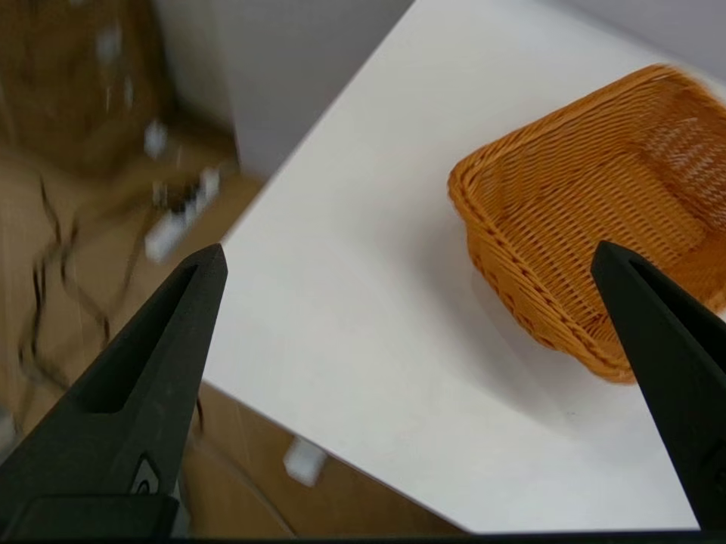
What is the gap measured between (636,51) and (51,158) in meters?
1.181

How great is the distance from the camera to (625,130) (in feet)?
1.529

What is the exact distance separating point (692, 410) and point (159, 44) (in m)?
1.181

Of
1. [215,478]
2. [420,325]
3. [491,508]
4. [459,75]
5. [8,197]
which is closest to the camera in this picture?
[491,508]

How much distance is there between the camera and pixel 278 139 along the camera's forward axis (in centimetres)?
111.8

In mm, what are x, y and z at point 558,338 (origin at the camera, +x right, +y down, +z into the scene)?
(135, 46, 330)

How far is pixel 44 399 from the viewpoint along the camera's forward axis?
981 mm

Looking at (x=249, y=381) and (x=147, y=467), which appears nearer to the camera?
(x=147, y=467)

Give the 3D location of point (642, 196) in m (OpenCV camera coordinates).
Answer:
(0.280, -0.075, 0.476)

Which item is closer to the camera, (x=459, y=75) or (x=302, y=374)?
(x=302, y=374)

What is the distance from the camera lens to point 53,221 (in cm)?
113.2

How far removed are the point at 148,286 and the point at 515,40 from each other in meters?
0.895

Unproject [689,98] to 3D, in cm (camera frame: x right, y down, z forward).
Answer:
(30.2, -16.0, 43.8)

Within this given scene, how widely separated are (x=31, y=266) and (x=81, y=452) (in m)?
1.231

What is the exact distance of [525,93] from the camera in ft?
1.707

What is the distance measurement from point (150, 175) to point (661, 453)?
118.1cm

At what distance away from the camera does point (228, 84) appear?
1.042m

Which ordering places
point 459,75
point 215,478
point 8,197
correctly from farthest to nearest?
point 8,197
point 215,478
point 459,75

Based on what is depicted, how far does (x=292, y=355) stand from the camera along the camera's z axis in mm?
372

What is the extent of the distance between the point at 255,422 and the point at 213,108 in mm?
719

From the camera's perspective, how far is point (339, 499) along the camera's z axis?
97.0cm

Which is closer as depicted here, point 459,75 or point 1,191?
point 459,75

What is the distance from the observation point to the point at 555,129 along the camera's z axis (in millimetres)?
388
